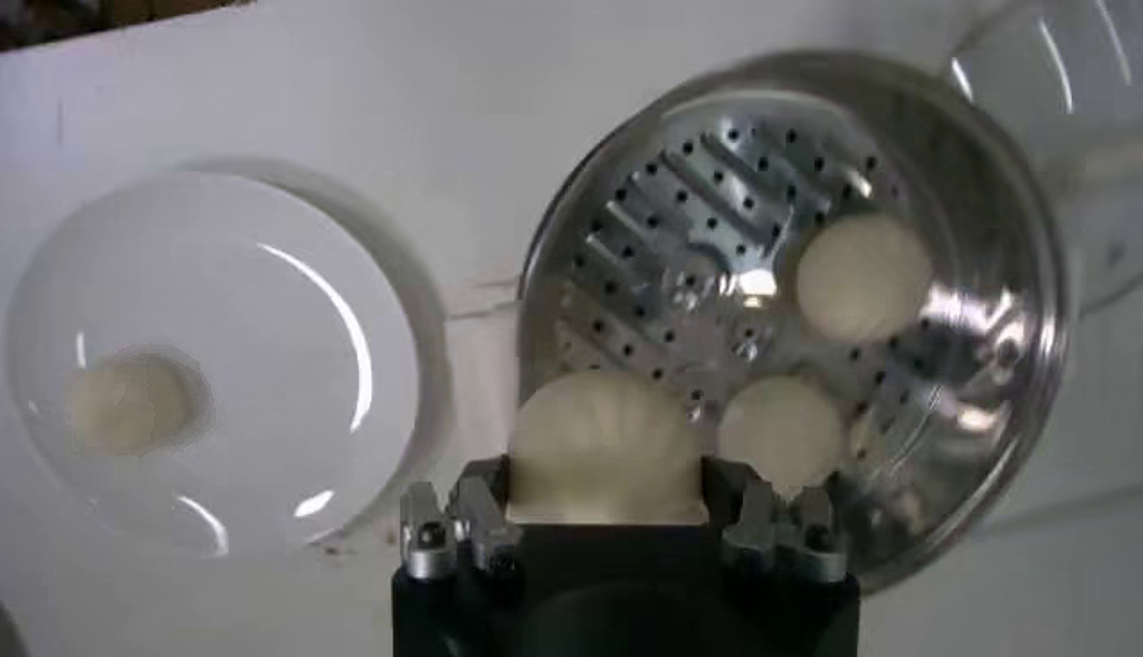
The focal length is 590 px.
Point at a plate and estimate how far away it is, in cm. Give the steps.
Location: (200, 268)
Edges: (66, 221), (357, 512)
Size in the image = √((357 − 66)² + (512 − 221)²) = 412 px
Actual size ≈ 32.5 cm
Distance from the camera = focal length × actual size / size in the image = 590 × 32.5 / 412 = 46.5 cm
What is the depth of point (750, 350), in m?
0.373
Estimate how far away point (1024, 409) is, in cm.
32.7
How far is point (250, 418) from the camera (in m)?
0.495
